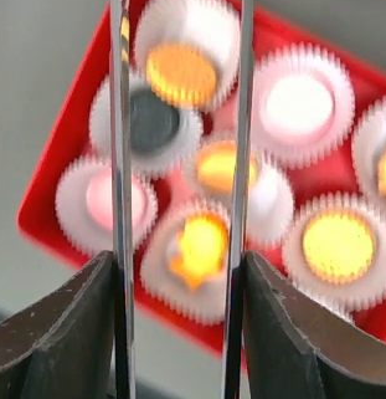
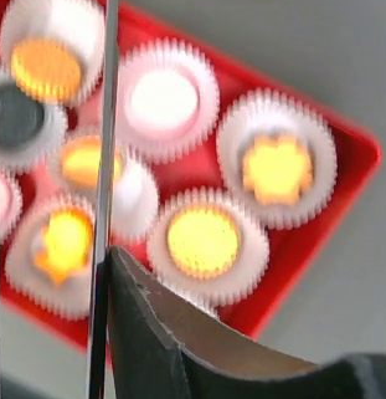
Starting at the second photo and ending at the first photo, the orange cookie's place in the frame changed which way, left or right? right
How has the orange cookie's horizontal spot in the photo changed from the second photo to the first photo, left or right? right
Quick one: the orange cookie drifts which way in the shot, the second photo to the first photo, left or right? right
